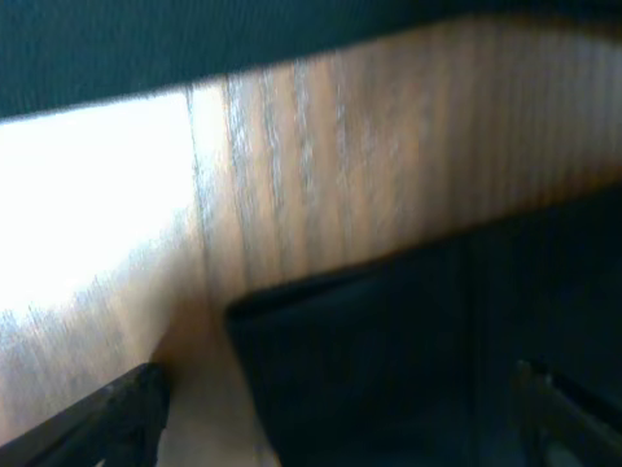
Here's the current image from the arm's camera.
Depth reading at pixel (x=535, y=432)? Round it.
=> roughly 0.08 m
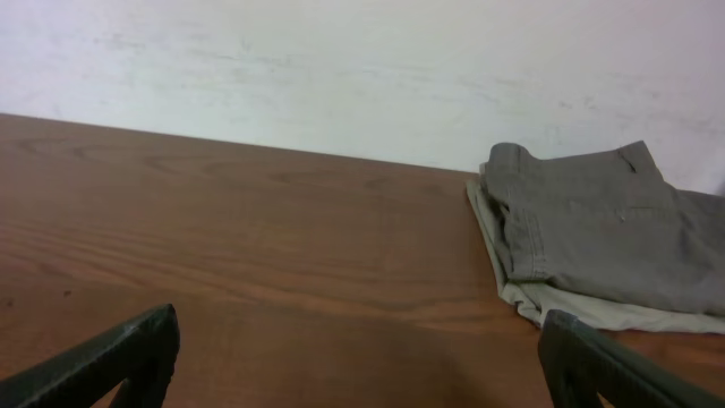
Depth reading at pixel (x=506, y=194)? Round it.
=> roughly 0.41 m
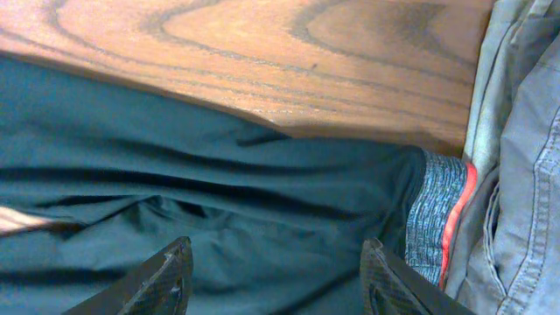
Depth reading at pixel (x=542, y=272)? Round it.
=> roughly 0.16 m
